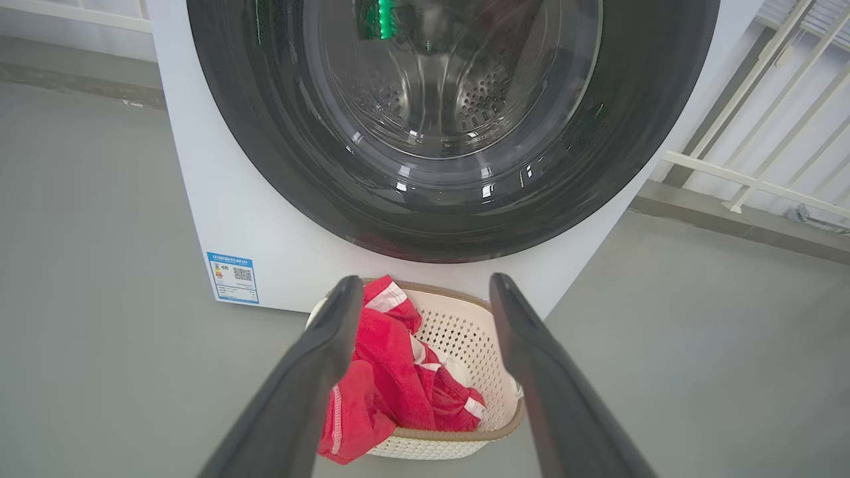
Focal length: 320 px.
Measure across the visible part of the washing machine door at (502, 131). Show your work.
True size ≈ 48.4 cm
Edge pixels: (231, 131), (669, 131)
Size in the image = 669 − 231 = 438 px
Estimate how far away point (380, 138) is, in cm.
41.2
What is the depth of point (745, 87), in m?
1.214
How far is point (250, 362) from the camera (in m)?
0.529
